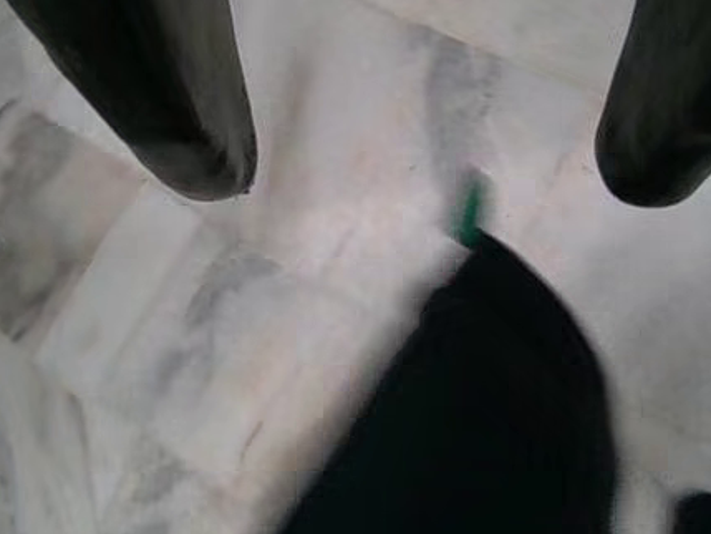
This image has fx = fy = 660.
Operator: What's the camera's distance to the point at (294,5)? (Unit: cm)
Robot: 74.1 centimeters
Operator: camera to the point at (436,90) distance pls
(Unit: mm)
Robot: 669 millimeters
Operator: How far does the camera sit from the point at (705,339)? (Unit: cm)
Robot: 55.6 centimeters
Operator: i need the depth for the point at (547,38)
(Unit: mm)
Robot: 621 millimeters
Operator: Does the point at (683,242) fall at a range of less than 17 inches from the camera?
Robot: no
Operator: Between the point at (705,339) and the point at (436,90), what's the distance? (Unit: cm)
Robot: 35.1 centimeters
